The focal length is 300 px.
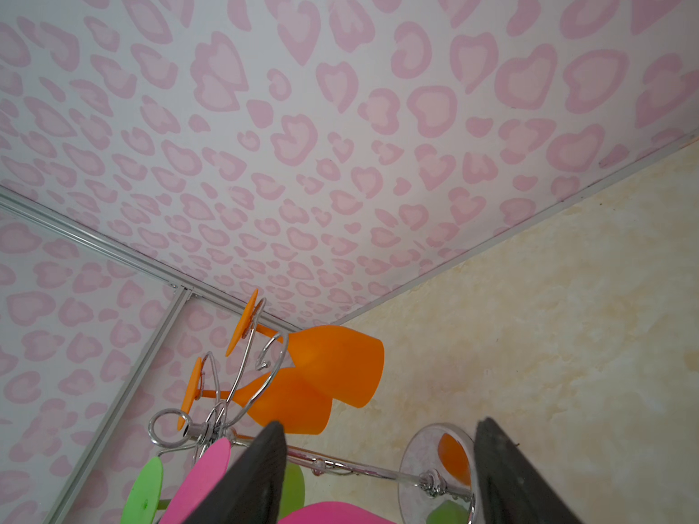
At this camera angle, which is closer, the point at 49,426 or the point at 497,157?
the point at 497,157

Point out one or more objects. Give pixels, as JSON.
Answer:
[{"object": "wine glass rack", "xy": [208, 428]}]

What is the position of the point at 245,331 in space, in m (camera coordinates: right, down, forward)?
(-0.109, 0.069, 0.334)

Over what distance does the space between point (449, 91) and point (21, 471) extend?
1.00 metres

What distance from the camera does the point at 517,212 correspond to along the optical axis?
51.5cm

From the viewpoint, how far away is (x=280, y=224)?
0.68 meters

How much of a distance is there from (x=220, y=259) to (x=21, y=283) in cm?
40.4

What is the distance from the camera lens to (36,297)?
2.466 feet

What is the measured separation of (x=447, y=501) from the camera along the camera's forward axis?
1.240ft

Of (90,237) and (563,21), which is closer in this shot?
(563,21)

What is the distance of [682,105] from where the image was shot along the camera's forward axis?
0.34 m

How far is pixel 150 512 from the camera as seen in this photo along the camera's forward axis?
0.939ft

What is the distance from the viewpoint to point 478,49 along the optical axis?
0.36 metres

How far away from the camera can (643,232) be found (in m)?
0.34

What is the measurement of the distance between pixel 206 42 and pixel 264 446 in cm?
51.4

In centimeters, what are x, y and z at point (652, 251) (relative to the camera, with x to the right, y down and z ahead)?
(35.6, -1.2, 32.4)

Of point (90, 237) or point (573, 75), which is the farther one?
point (90, 237)

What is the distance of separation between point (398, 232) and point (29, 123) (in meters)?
0.72
